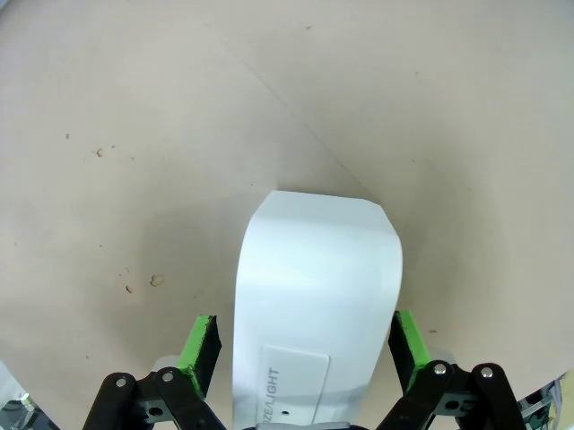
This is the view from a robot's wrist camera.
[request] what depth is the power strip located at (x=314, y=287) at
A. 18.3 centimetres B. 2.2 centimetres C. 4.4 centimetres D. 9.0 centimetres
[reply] D
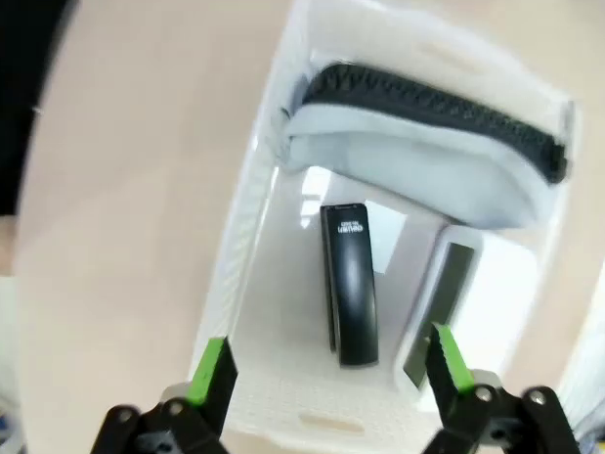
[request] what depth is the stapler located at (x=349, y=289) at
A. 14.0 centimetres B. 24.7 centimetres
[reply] B
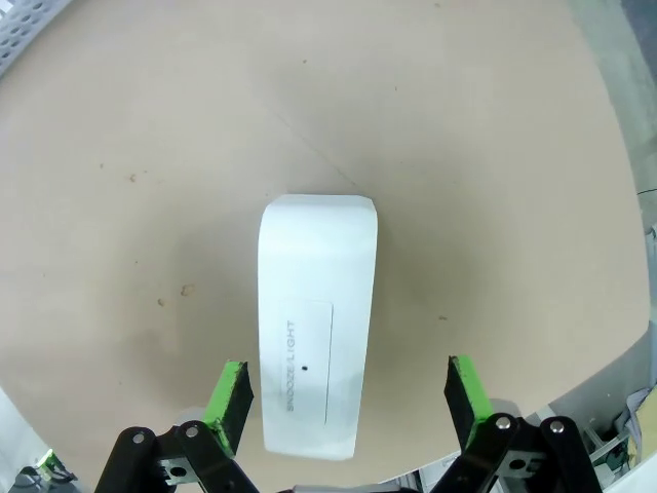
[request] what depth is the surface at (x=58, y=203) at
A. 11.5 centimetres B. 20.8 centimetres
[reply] B
